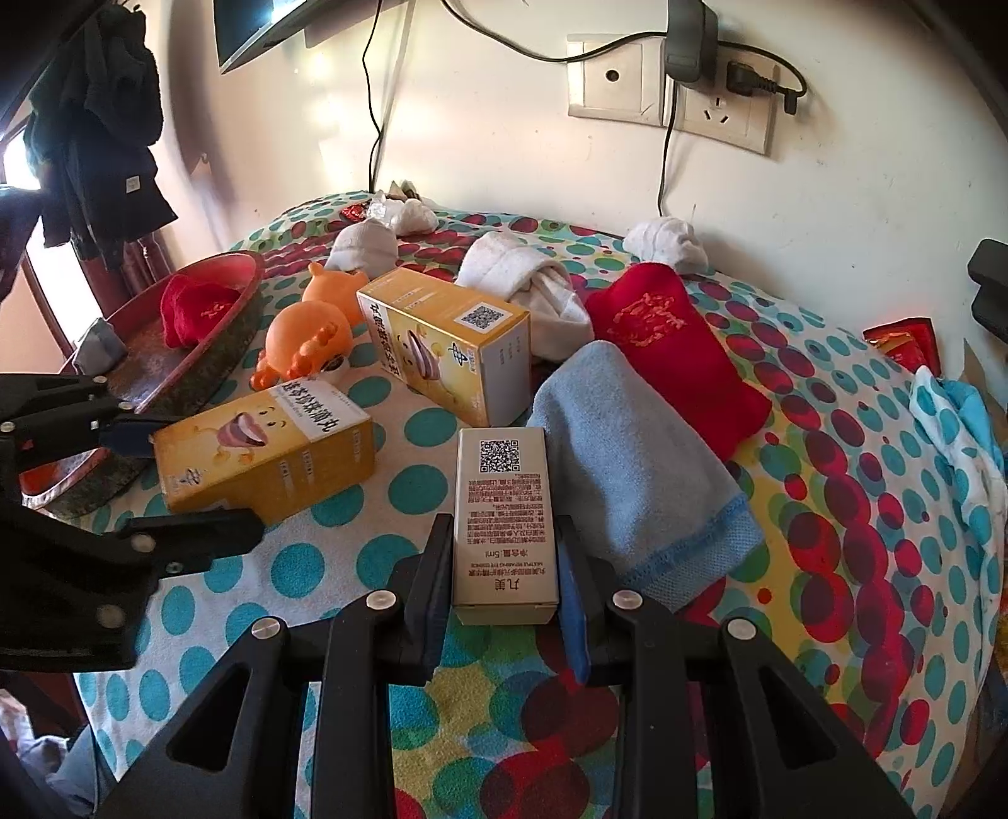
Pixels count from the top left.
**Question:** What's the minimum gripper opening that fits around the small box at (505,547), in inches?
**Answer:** About 1.1 in.

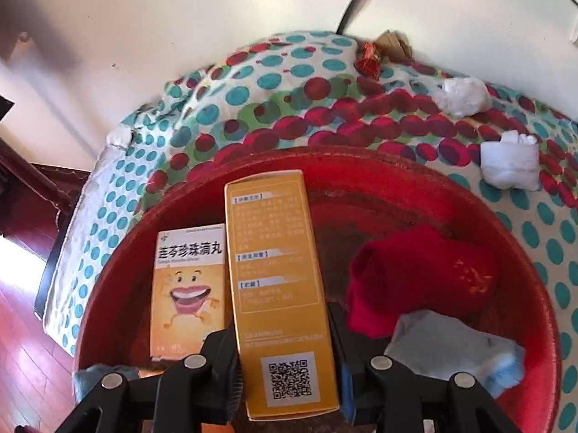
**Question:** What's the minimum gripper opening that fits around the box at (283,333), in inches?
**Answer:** About 1.2 in.

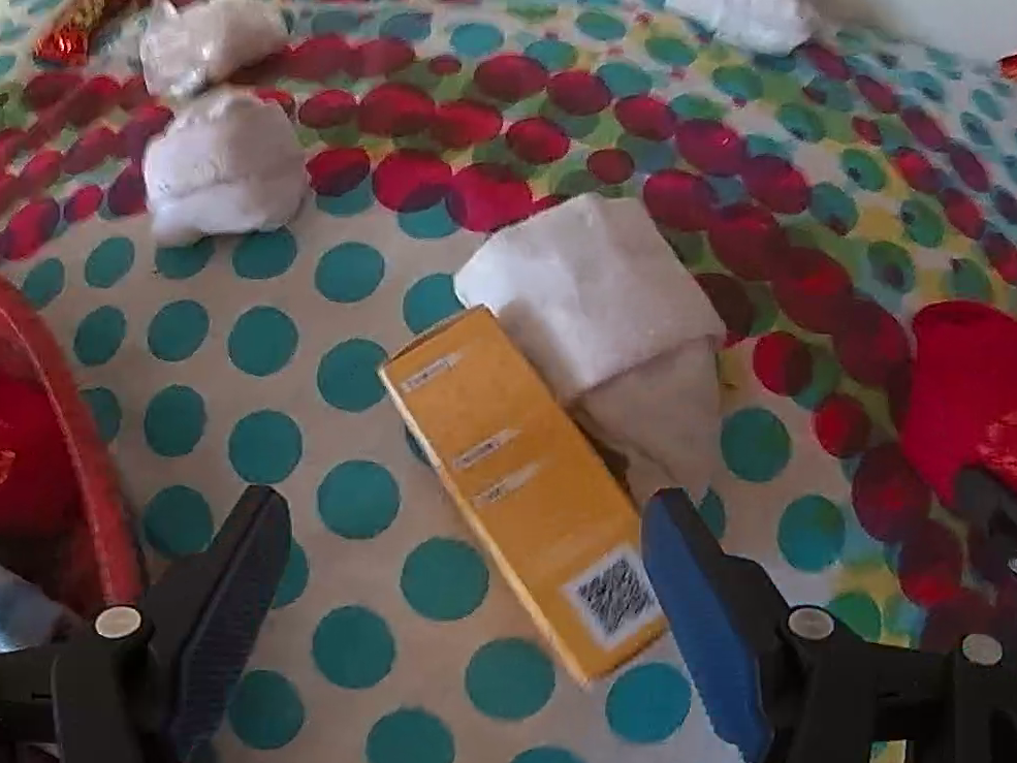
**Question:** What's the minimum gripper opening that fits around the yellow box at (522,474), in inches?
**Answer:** About 1.3 in.

